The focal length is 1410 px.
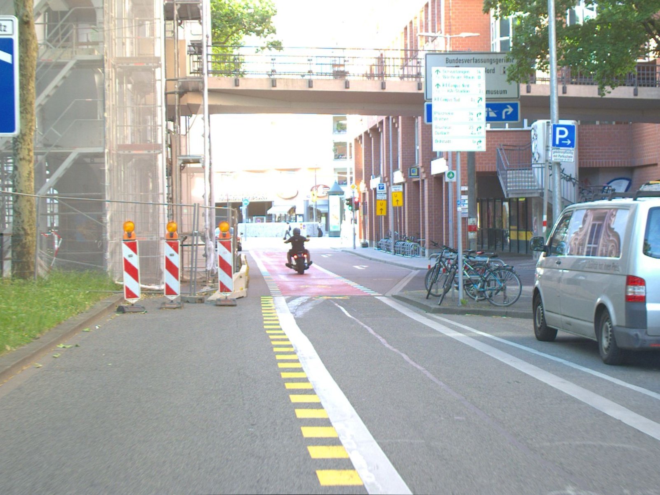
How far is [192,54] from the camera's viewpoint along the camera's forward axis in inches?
1576

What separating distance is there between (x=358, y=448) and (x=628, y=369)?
6.44m

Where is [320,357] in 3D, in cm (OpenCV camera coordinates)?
(-11, 128, 1653)

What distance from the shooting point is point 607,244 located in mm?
16577

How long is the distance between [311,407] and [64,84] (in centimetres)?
1995

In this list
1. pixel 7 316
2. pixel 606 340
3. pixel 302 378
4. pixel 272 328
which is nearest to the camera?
pixel 302 378

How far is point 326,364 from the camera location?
615 inches

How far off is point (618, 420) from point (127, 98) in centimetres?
2130

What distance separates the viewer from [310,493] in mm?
8179

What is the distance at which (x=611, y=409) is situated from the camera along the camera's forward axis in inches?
474

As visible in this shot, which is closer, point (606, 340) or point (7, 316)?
point (606, 340)

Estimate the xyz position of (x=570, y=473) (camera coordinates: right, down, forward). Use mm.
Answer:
(1523, 1421, 8982)

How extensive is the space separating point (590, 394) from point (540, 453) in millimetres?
3483

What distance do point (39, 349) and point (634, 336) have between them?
6658mm

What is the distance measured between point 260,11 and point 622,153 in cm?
1552

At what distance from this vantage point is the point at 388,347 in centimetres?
1802

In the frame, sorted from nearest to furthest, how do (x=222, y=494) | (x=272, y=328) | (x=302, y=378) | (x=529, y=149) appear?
(x=222, y=494) < (x=302, y=378) < (x=272, y=328) < (x=529, y=149)

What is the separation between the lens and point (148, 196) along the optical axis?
104ft

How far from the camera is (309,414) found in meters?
11.6

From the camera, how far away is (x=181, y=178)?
130 feet

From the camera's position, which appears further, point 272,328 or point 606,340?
point 272,328

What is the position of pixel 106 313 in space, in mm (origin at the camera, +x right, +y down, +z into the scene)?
(-3606, 1059, 22768)

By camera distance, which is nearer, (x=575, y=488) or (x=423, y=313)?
(x=575, y=488)
